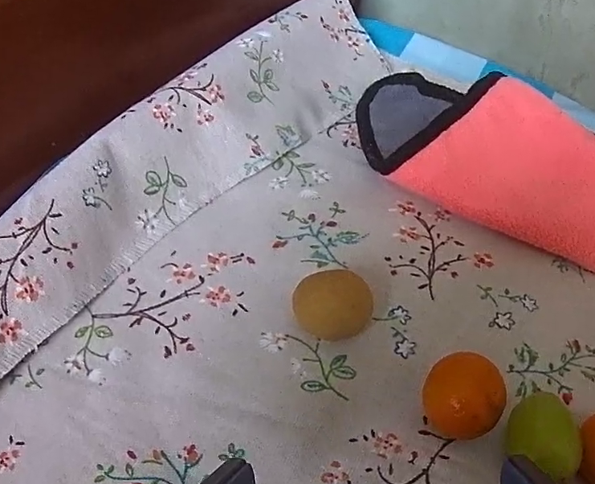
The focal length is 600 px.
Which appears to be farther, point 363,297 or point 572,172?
point 572,172

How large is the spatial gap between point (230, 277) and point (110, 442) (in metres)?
0.09

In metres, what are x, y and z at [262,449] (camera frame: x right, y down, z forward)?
(-0.013, 0.071, 0.199)

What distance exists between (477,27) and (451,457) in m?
0.34

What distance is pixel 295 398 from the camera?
0.21m

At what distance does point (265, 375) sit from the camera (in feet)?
0.72

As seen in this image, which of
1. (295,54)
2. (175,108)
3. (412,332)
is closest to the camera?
(412,332)

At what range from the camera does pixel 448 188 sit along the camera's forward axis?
0.28 m

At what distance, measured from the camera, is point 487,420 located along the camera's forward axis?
0.638ft

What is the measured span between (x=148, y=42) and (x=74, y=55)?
0.05 m

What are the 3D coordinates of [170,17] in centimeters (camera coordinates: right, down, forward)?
(-6.5, -11.3, 28.2)

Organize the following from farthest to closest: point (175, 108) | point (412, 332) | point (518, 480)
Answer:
1. point (175, 108)
2. point (412, 332)
3. point (518, 480)

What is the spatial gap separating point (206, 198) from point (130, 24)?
93 millimetres

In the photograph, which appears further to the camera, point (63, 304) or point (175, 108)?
point (175, 108)

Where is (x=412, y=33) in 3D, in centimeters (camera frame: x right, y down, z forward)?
(8.0, -15.5, 41.9)

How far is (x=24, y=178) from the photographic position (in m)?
0.25

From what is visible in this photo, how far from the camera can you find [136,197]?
0.27 metres

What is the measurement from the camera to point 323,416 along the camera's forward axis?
0.684 ft

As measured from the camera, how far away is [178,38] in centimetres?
29.5

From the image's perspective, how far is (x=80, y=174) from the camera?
247mm

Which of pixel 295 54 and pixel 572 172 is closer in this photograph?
pixel 572 172

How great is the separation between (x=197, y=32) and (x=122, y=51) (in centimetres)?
5.3

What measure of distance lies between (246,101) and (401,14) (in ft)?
0.69
